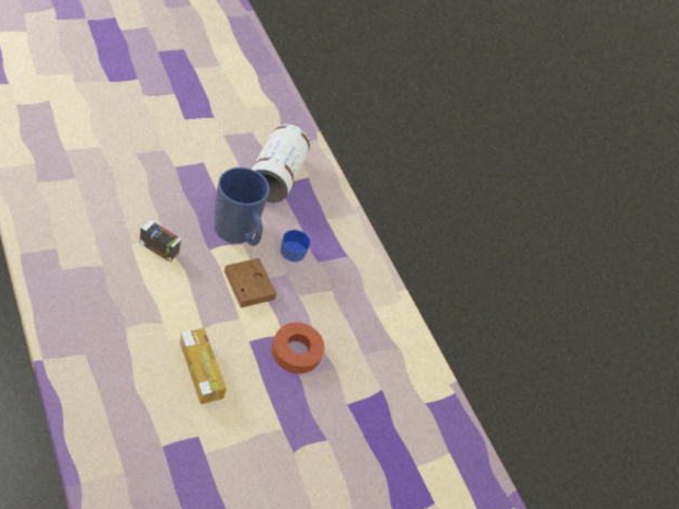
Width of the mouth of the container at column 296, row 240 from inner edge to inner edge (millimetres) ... 40
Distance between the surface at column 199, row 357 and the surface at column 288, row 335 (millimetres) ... 128
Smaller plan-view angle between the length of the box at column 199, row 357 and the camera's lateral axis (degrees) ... 67
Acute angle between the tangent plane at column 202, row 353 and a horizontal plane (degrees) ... 0
